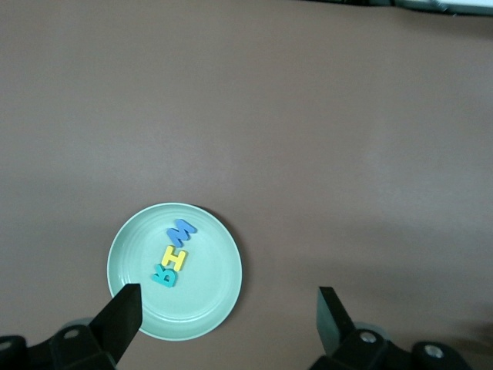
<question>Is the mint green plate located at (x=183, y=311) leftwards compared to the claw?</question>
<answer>Yes.</answer>
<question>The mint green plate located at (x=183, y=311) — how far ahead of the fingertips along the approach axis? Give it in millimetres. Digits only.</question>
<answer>268</answer>
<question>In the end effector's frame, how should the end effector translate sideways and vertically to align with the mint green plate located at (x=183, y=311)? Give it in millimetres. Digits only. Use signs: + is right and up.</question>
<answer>[-88, -147]</answer>
